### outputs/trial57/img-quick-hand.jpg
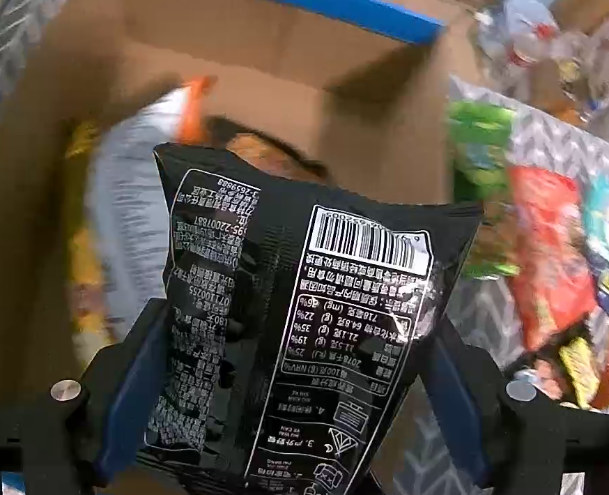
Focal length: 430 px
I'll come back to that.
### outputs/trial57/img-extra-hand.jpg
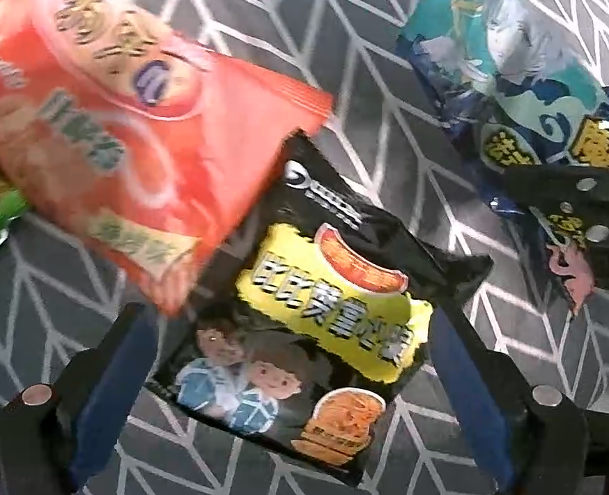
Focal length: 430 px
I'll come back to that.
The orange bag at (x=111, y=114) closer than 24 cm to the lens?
Yes
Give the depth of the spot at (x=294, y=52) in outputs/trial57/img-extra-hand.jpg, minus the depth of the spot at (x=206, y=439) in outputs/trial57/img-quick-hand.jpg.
5.6 cm
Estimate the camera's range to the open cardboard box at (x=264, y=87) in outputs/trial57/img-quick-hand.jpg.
30.7 cm
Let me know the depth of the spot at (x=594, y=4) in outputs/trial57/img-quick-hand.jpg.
95.6 cm
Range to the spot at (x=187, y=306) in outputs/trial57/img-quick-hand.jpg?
9.7 cm
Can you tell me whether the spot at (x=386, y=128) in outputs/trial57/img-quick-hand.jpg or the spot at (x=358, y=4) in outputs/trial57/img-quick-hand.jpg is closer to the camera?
The spot at (x=358, y=4) in outputs/trial57/img-quick-hand.jpg
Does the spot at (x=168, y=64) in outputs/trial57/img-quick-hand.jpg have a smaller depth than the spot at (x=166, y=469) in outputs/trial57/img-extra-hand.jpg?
No
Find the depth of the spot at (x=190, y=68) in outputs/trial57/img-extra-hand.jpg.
13.3 cm
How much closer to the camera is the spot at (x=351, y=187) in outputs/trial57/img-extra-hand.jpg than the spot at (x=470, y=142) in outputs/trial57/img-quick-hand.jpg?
11.7 cm
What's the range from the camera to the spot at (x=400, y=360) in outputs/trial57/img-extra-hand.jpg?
15.4 cm
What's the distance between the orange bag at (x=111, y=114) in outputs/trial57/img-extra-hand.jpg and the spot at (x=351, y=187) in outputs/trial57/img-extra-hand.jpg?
9.1 cm
